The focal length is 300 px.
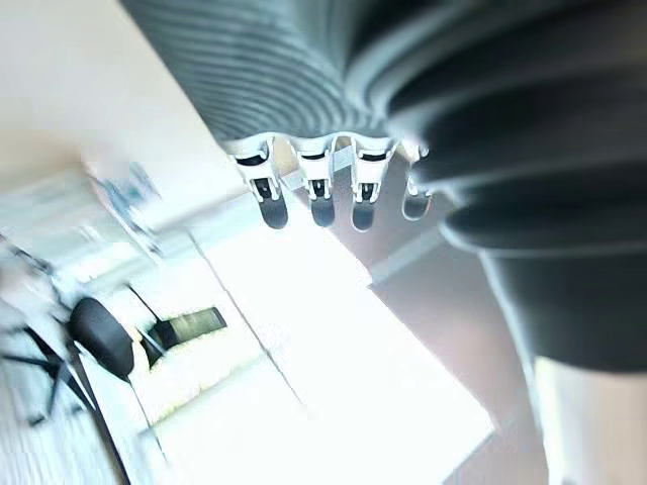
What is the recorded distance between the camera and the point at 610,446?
82 mm

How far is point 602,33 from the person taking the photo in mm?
46

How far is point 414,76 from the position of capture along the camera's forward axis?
0.062 metres

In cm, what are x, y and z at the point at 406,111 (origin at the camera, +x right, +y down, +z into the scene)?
(1.6, -3.1, 6.7)

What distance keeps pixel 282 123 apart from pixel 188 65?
0.026m

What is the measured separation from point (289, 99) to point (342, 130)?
0.018m

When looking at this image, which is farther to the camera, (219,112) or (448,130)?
(219,112)

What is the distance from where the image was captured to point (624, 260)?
0.211 feet

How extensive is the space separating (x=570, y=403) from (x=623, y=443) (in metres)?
0.015

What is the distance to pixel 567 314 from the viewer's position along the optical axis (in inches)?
3.03

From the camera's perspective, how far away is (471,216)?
0.231ft

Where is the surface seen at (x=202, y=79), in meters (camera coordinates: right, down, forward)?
(-0.033, -0.043, 0.077)

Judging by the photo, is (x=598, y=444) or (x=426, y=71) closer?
(x=426, y=71)

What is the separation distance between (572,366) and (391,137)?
82 millimetres

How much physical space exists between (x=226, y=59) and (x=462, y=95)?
54 mm

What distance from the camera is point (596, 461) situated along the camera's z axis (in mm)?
85

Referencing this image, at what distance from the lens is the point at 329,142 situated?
0.343 feet

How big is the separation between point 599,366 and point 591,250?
3.8cm

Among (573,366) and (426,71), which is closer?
(426,71)

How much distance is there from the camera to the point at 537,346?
0.282 ft

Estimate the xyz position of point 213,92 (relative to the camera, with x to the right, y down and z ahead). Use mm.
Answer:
(-31, -41, 79)
